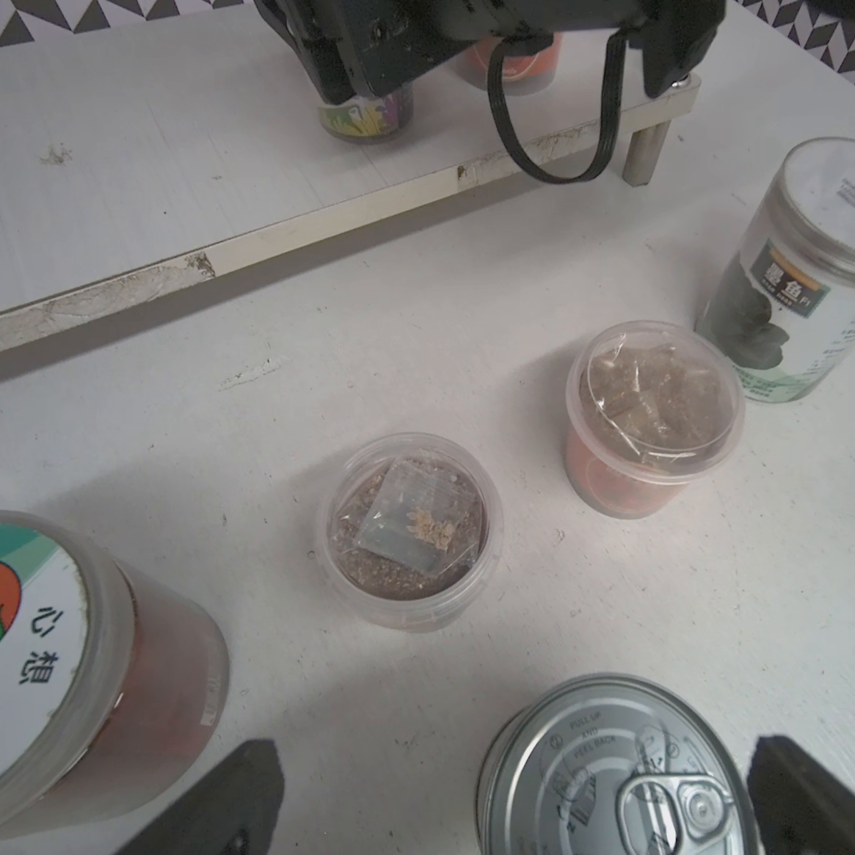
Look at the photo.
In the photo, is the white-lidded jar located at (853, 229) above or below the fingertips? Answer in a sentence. In the photo, the white-lidded jar located at (853, 229) is above the fingertips.
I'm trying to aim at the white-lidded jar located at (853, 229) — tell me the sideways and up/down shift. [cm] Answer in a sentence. Move the gripper 16.2cm to the right and 7.9cm up.
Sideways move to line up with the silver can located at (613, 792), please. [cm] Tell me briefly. 3.4cm to the right, roughly.
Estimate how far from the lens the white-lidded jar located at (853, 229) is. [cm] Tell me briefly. Depth: 22.2cm.
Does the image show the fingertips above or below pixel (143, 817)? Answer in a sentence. The fingertips appear above pixel (143, 817) in the image.
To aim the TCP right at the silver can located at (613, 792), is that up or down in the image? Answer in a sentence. Shift down.
